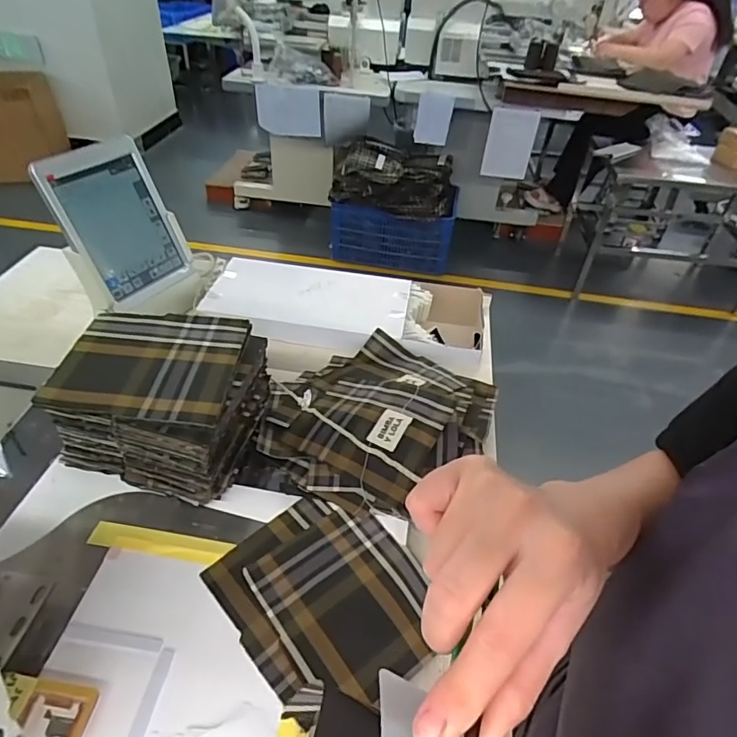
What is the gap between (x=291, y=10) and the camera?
7.751 feet

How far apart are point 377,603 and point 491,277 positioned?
7.586ft

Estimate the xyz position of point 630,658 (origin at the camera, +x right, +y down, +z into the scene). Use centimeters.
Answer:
(12.8, 14.2, 24.8)

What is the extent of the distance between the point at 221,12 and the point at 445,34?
1.046 m

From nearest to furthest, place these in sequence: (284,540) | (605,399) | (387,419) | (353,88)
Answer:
1. (284,540)
2. (387,419)
3. (605,399)
4. (353,88)

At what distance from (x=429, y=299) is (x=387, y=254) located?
1631mm

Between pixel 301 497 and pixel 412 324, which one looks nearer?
pixel 301 497

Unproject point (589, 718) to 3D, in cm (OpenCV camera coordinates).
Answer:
(11.1, 17.6, 25.5)

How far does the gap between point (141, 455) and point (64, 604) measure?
0.469 ft

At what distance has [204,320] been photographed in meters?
0.560

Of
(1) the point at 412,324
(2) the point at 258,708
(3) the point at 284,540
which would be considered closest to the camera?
(2) the point at 258,708

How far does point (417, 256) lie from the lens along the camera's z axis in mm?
2377

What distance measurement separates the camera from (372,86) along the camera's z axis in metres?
2.374

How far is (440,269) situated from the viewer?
249.1 cm

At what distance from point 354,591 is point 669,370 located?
2.069 metres

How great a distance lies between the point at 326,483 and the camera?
550mm

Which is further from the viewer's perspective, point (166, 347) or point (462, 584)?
point (166, 347)

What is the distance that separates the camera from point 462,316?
2.636 ft

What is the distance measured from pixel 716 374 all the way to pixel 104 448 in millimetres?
2388

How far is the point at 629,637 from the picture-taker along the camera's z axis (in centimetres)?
25.4

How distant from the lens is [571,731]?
0.263 metres

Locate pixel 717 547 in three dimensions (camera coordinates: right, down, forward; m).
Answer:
(0.159, 0.082, 0.231)

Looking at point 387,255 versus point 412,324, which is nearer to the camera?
point 412,324
